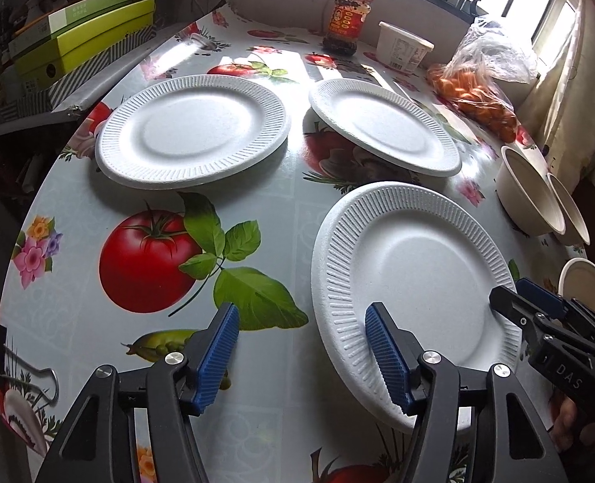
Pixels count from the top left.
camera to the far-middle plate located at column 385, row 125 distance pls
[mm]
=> Around 240 mm
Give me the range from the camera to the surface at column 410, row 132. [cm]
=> Around 24.8 cm
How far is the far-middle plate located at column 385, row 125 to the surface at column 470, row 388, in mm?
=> Around 252 mm
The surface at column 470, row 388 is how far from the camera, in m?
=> Around 0.058 m
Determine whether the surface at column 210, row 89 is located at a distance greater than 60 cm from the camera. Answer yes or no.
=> No
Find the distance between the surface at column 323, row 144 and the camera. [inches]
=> Around 8.3 in
